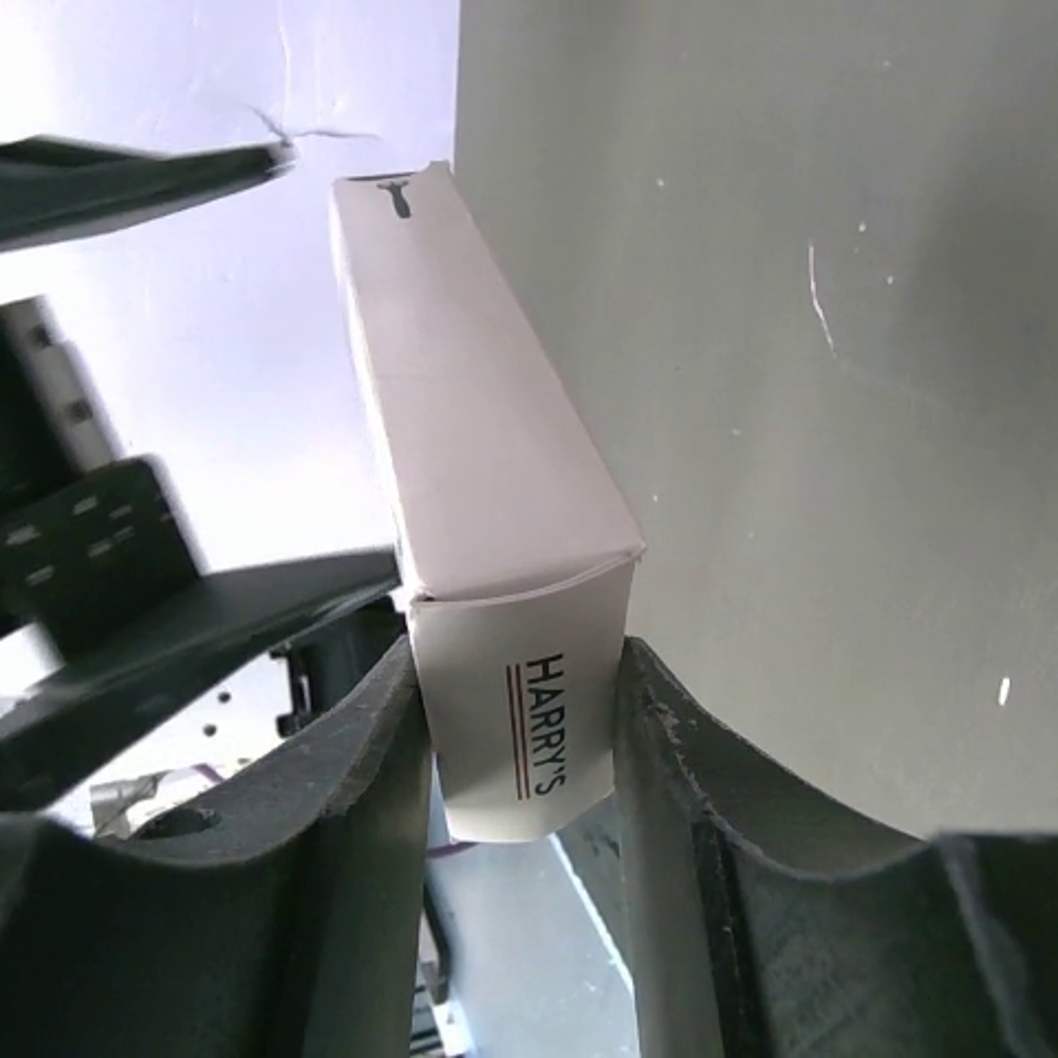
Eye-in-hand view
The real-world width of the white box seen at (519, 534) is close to 3.1 centimetres.
